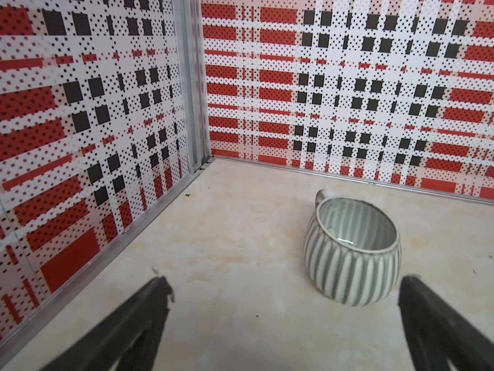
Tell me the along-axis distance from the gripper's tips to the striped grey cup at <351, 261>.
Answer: Still 0.09 meters.
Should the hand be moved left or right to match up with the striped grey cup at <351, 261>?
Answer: I'm going with right.
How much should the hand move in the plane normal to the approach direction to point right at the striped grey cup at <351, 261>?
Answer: The gripper should go 0.06 meters to the right and 0.09 meters down.
